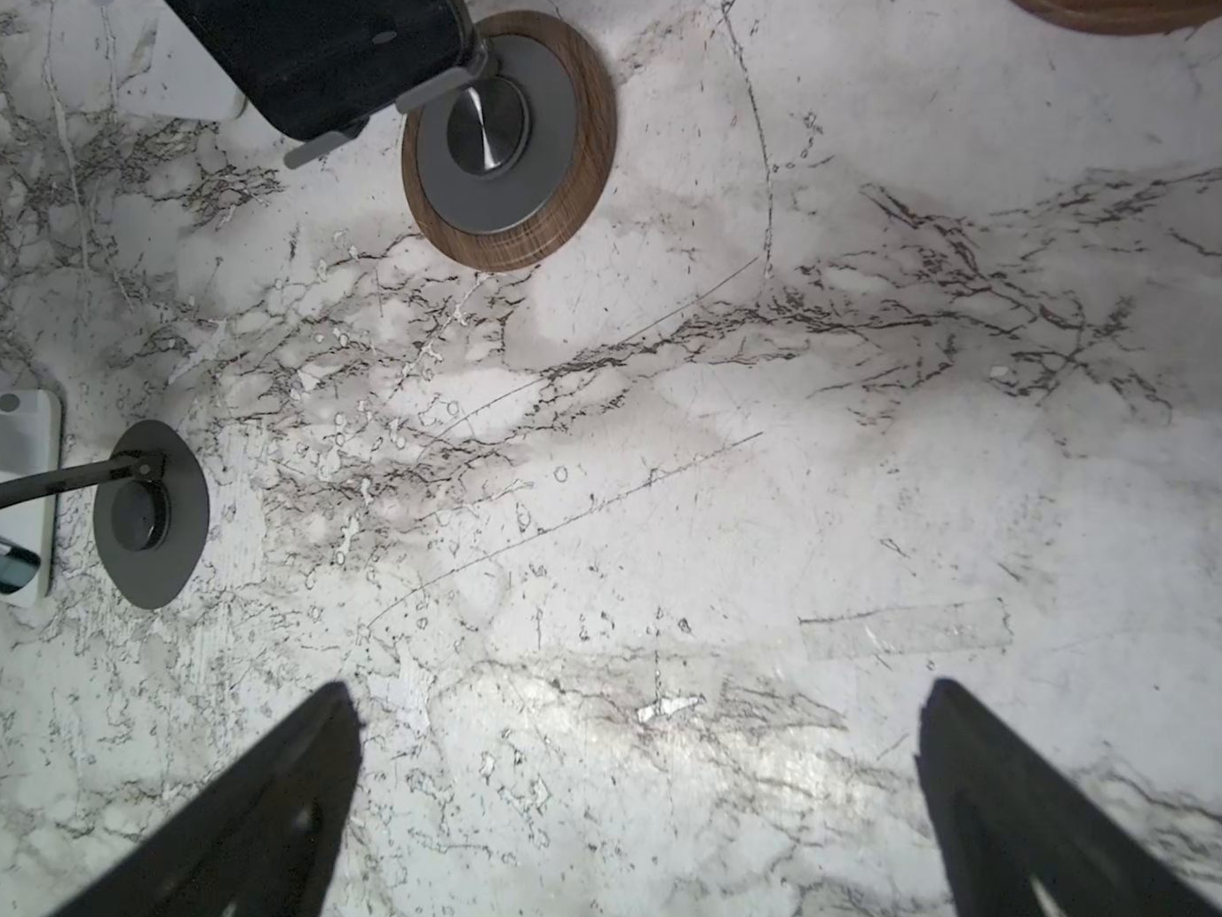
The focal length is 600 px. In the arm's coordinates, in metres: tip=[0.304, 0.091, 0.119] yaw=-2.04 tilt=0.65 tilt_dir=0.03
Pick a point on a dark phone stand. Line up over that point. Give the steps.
Dark phone stand: at (150, 514)
Spot straight below the gripper: (741, 574)
Gap right in the picture ≈ -0.282 m
Gap up in the picture ≈ 0.008 m
Picture right, in the arm's axes = (cos(yaw), sin(yaw)) = (cos(-2.04), sin(-2.04)) = (-0.452, -0.892)
Picture up, in the arm's axes = (-sin(yaw), cos(yaw)) = (0.892, -0.452)
Move = gap right * picture right + gap up * picture up = -0.282 * (-0.452, -0.892) + 0.008 * (0.892, -0.452) = (0.135, 0.248) m
Goal = tip + move = (0.304, 0.091) + (0.135, 0.248) = (0.439, 0.339) m
Length of the move = sqrt(0.135^2 + 0.248^2) = 0.282 m
Lined up already (within 0.02 m)? 0.282 >= 0.02, so no
